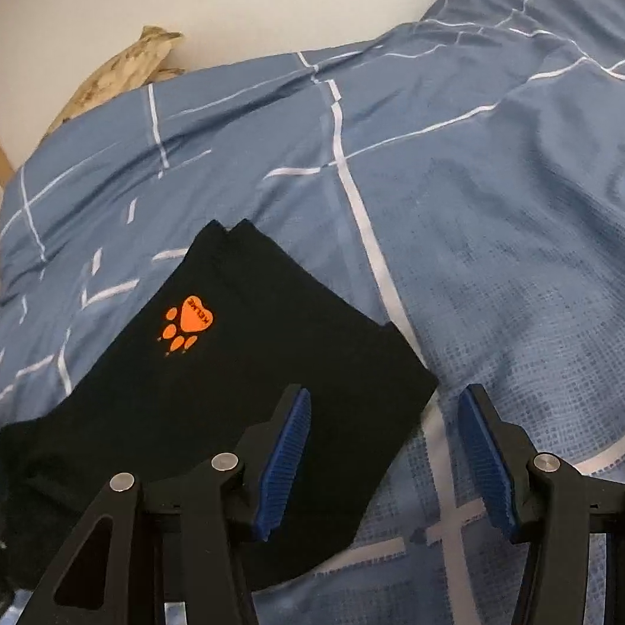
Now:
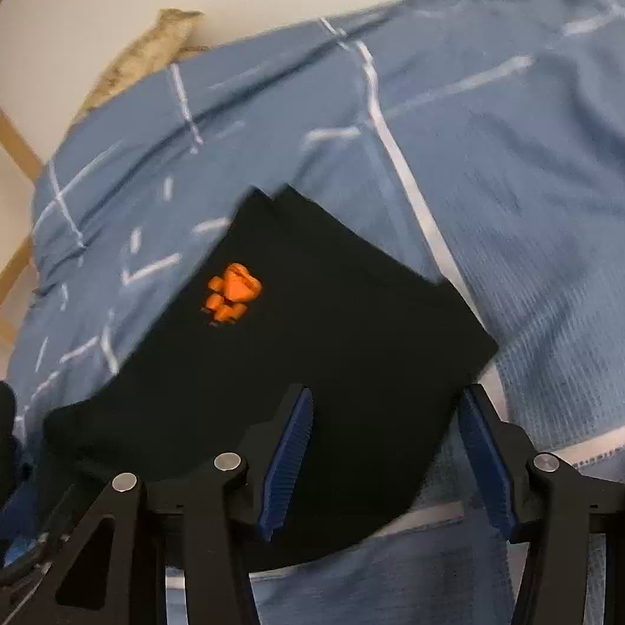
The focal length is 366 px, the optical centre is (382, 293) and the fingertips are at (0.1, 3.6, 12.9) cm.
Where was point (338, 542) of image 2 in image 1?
[283, 573]
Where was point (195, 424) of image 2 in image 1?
[145, 451]
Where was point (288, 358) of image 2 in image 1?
[237, 392]
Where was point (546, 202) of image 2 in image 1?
[497, 250]
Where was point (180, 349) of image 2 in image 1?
[133, 375]
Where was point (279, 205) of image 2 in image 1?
[238, 241]
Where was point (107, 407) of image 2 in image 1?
[59, 426]
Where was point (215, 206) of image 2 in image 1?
[177, 235]
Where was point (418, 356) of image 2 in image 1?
[362, 397]
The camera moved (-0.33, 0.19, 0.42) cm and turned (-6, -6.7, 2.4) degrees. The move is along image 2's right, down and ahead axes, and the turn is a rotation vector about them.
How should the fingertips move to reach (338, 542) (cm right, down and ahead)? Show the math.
Match in image 1: (283, 573)
Lens distortion: too large to triangulate
Depth by eye ≈ 10.3 cm
Right of the camera ≈ -1.5 cm
Down from the camera ≈ 8.5 cm
From the fingertips = (right, down, depth) − fingertips = (-1.5, 8.5, 10.3) − (0.1, 3.6, 12.9) = (-1.6, 4.9, -2.6) cm
Is that point where the fingertips would close? no
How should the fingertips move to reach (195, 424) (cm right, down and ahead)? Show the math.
Match in image 1: (145, 451)
Lens distortion: too large to triangulate
Depth by eye ≈ 17.5 cm
Right of the camera ≈ -10.4 cm
Down from the camera ≈ 7.3 cm
From the fingertips = (right, down, depth) − fingertips = (-10.4, 7.3, 17.5) − (0.1, 3.6, 12.9) = (-10.5, 3.7, 4.6) cm
Is that point where the fingertips would close? no
